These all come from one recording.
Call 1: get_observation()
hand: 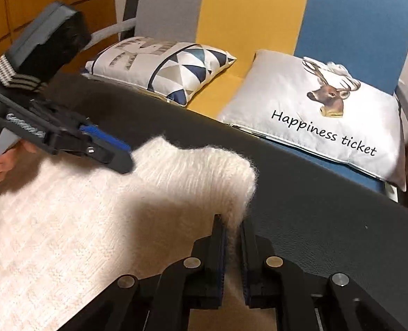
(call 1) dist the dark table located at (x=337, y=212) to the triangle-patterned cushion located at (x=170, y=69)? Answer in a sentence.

The distance is about 56.0 cm.

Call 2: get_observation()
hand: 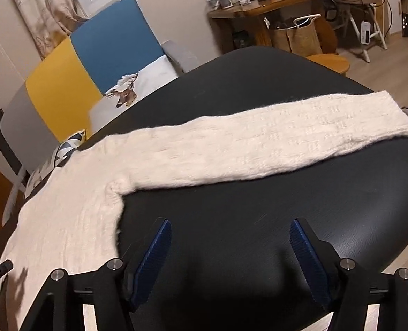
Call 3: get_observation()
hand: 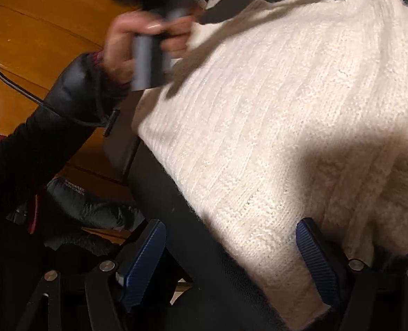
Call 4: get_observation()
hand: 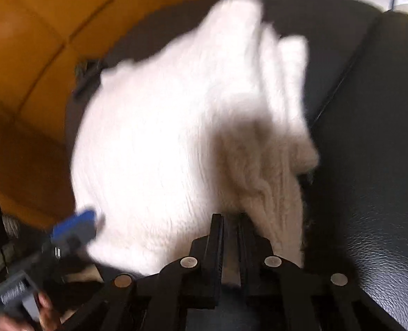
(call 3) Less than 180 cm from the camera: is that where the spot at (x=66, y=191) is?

Yes.

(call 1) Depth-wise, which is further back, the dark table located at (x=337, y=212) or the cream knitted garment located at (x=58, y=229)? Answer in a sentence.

It would be the dark table.

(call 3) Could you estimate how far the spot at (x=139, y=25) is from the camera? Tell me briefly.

Maybe 18.2 cm.

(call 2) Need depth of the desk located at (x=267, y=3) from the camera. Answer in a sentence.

That's 73.6 cm.

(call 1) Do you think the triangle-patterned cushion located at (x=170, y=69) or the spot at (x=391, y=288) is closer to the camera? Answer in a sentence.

The spot at (x=391, y=288) is the nearer one.

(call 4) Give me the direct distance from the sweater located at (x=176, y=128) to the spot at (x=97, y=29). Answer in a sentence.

I get 88.9 cm.

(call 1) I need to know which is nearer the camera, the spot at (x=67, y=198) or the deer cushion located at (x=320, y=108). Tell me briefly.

The spot at (x=67, y=198), I think.

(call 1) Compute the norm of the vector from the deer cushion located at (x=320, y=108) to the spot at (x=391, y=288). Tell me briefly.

roughly 43.4 cm

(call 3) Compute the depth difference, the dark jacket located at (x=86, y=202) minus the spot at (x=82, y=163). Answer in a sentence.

Depth difference is -32.4 cm.

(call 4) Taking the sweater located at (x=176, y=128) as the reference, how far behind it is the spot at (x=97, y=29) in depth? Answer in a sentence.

The spot at (x=97, y=29) is farther by 53.4 cm.

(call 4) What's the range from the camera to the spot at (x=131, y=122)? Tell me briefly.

Somewhere near 18.6 cm.

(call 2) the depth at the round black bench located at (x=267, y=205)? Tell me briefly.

Roughly 19.0 cm from the viewpoint.

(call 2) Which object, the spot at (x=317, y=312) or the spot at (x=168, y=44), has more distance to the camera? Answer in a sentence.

My answer is the spot at (x=168, y=44).

